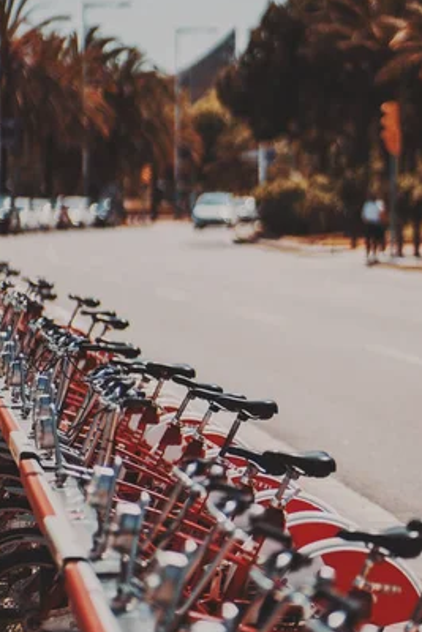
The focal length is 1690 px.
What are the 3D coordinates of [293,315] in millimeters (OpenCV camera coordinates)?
(1216, -12, 24954)

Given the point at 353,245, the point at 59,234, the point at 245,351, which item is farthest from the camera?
the point at 59,234

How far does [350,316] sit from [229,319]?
6.70 feet

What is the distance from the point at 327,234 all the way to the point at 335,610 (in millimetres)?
59641

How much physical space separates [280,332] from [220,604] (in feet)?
53.2

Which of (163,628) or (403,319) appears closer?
(163,628)

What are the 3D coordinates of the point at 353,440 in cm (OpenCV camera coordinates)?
(106, 93, 1261)

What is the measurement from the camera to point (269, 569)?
3653 millimetres

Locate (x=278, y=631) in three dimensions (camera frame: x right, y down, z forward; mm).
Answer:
(241, 1116, 5989)

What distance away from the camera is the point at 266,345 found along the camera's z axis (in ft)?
65.7

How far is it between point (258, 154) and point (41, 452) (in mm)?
73470

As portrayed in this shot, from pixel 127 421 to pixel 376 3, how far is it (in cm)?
6905

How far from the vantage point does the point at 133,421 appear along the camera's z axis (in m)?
8.34

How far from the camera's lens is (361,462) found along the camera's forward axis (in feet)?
37.9

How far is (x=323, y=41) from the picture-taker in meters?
78.6

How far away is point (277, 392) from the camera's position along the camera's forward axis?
50.4 feet

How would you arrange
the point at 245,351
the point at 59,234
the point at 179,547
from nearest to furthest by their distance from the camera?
the point at 179,547 → the point at 245,351 → the point at 59,234

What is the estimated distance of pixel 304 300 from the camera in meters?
28.1

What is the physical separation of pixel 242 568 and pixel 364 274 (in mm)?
32317

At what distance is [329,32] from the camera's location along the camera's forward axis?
77641 millimetres

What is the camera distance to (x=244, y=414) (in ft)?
20.5

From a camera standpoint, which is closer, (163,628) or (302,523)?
(163,628)

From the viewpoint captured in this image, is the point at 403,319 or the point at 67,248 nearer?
the point at 403,319
